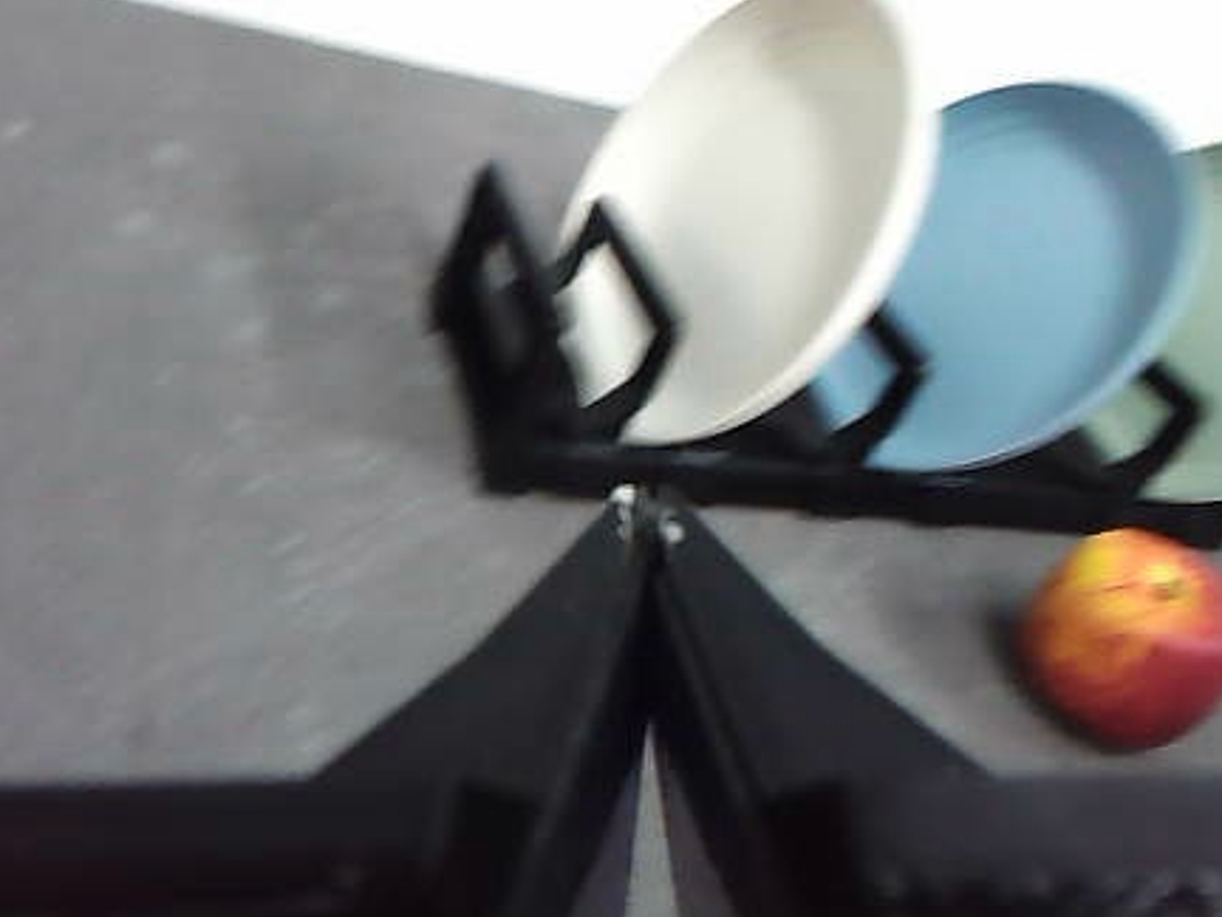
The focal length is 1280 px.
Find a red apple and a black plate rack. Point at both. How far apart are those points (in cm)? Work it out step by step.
Red apple: at (1138, 632), depth ≈ 44.8 cm
Black plate rack: at (541, 440), depth ≈ 47.2 cm
Offset in the image plane ≈ 21.9 cm
Depth offset = 47.2 - 44.8 = 2.4 cm
Total distance = √(offset in the image plane² + depth offset²) = √(21.9² + 2.4²) = 22.0 cm
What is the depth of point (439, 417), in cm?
49.7
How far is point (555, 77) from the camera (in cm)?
88.2
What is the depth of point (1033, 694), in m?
0.483
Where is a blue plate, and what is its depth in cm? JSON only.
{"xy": [1050, 270], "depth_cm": 56.4}
